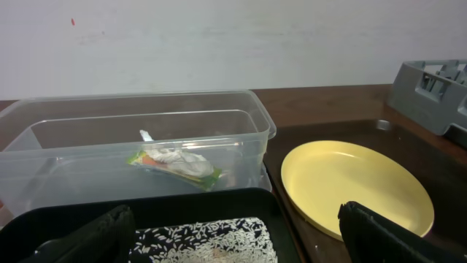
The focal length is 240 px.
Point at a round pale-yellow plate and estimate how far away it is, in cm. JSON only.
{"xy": [336, 172], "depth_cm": 35.2}
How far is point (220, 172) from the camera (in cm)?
27.8
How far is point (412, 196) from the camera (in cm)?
30.6
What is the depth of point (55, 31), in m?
0.478
